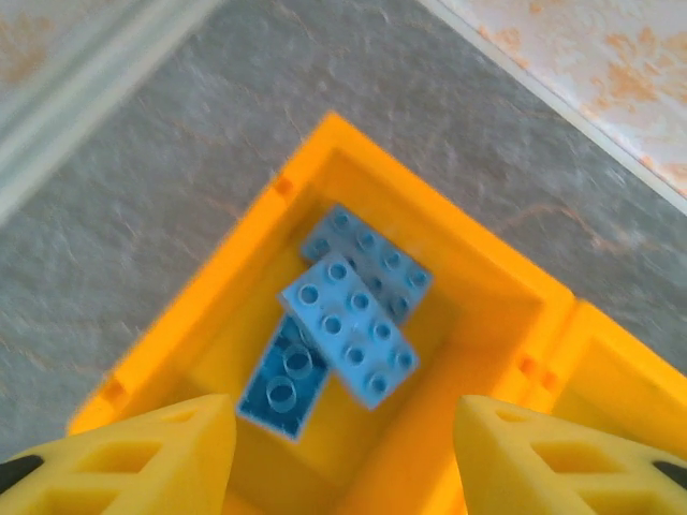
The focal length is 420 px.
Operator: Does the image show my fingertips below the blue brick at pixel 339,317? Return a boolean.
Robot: True.
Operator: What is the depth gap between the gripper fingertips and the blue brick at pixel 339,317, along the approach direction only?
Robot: I'd say 8.3 cm.
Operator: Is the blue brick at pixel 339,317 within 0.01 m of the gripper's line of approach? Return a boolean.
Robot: false
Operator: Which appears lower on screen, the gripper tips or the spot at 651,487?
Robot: The spot at 651,487 is lower in the camera image.
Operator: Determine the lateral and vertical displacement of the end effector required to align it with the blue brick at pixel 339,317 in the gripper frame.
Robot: It's 0.2 cm left and 2.9 cm down.
